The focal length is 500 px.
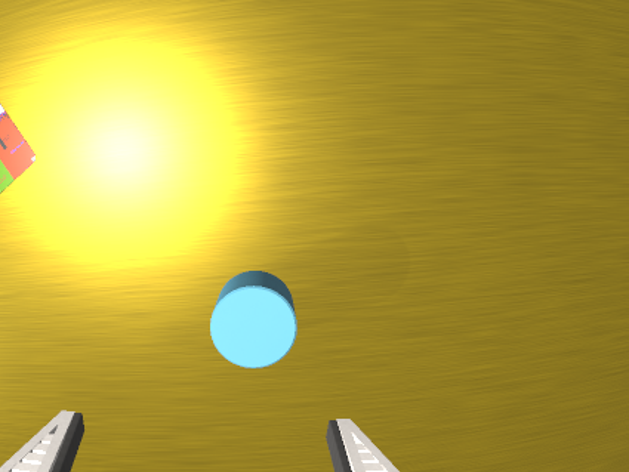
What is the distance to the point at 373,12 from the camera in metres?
0.24

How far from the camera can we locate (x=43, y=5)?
0.22 meters

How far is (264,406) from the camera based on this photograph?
259 mm

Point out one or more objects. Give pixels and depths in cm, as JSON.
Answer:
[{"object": "cylinder", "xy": [253, 320], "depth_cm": 21.7}]

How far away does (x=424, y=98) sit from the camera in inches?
9.61

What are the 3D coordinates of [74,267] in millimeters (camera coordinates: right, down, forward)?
(-125, 16, 238)

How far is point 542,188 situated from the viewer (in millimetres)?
257

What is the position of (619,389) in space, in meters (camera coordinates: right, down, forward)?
(0.210, 0.095, 0.283)

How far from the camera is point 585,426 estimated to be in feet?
0.93

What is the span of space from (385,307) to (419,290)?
0.02 metres

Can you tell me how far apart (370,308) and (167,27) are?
6.94 inches

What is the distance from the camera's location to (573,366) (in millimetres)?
275

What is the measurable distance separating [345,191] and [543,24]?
0.15m

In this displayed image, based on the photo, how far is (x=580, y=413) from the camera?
0.28 meters
